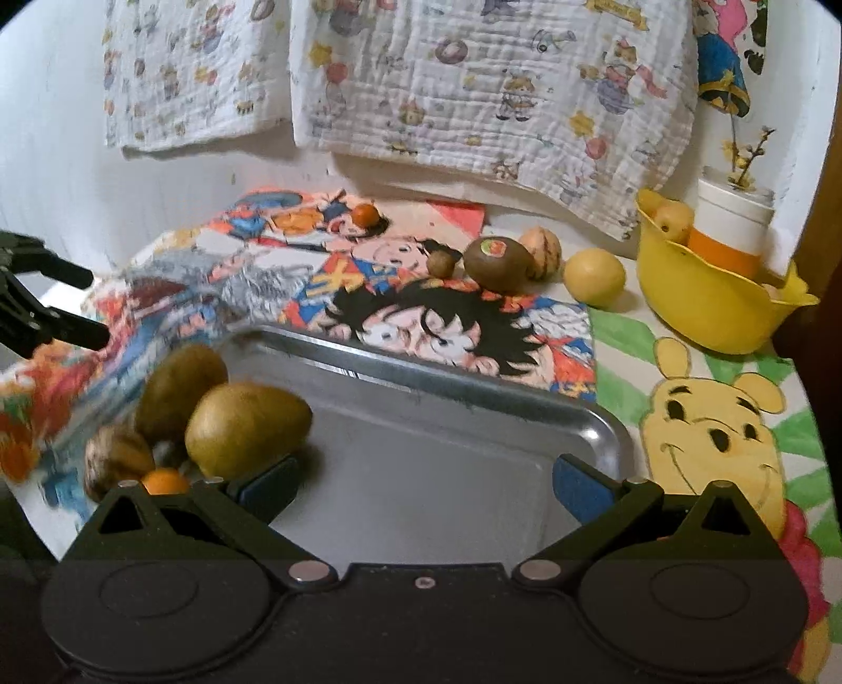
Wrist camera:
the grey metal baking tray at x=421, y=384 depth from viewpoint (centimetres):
26.3
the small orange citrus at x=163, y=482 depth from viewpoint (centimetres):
16.4
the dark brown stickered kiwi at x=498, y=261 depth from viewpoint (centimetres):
33.9
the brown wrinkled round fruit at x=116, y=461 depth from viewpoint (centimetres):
15.6
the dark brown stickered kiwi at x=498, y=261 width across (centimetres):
6.0
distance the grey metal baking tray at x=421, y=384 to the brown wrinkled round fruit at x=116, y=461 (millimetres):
197
